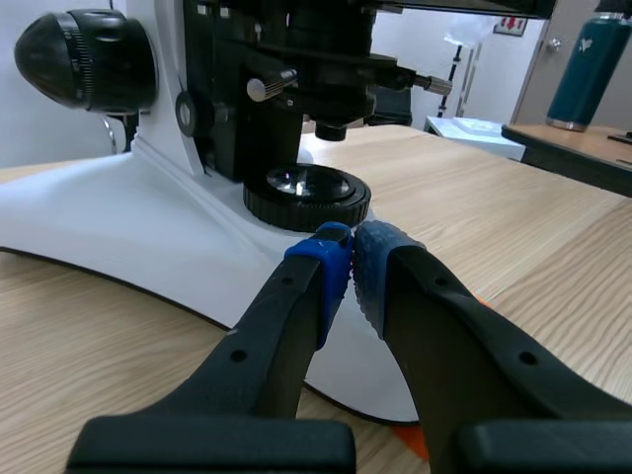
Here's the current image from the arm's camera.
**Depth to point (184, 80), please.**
About 21.2 cm.

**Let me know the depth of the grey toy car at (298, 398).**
Not in the image.

